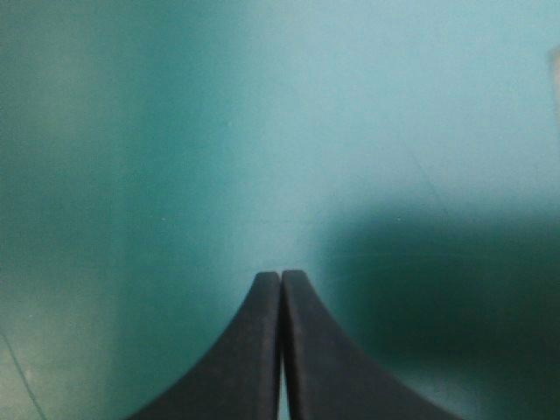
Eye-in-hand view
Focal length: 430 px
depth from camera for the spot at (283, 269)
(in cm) It's 28.3 cm away.
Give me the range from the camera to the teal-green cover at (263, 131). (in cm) I'd say 30.5 cm.
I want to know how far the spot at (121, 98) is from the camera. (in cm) 29.8 cm.
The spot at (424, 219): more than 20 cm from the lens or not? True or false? true
